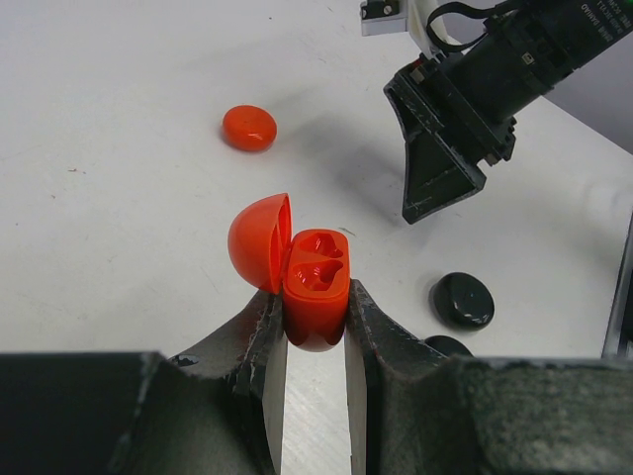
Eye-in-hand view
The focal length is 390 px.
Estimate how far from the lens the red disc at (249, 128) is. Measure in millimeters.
344mm
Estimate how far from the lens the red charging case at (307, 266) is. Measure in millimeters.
127mm
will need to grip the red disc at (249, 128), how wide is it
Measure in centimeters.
4.8cm
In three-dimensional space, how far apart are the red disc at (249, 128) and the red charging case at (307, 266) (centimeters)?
24.9cm
